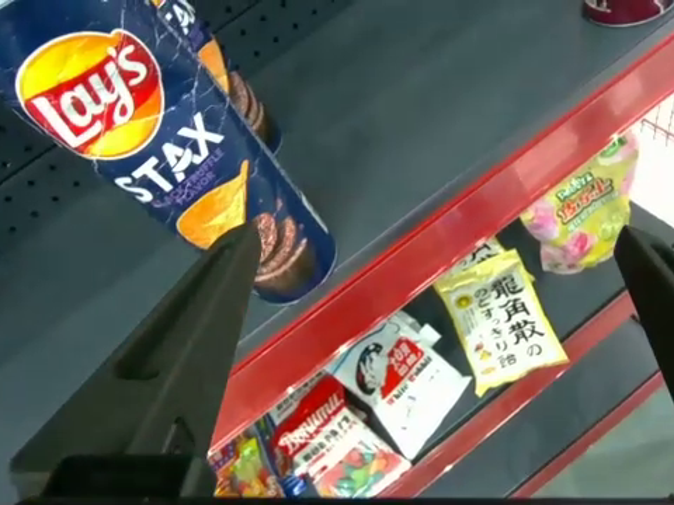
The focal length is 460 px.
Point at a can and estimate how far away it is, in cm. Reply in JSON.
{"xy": [80, 62], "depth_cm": 16.5}
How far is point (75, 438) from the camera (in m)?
0.067
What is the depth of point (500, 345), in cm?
64.9
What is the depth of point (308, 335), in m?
0.300
